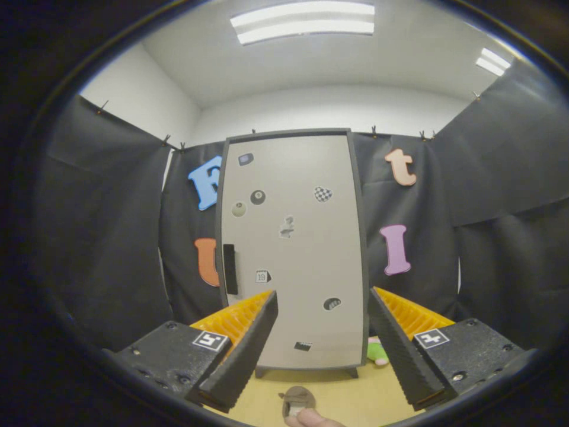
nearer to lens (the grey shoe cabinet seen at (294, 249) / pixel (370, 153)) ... grey shoe cabinet seen at (294, 249)
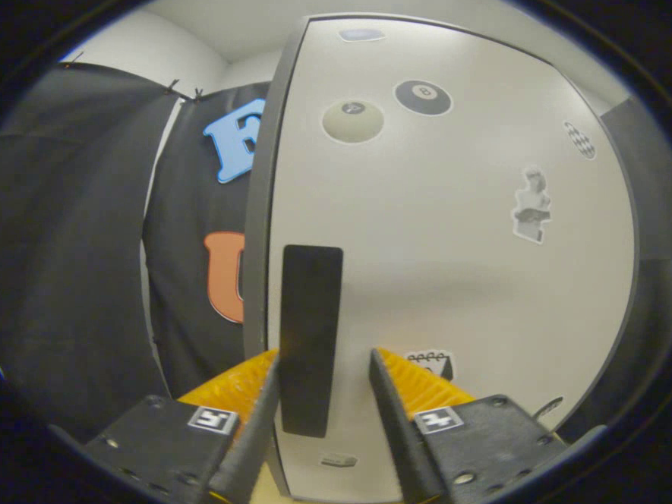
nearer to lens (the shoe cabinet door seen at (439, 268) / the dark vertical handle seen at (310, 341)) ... dark vertical handle
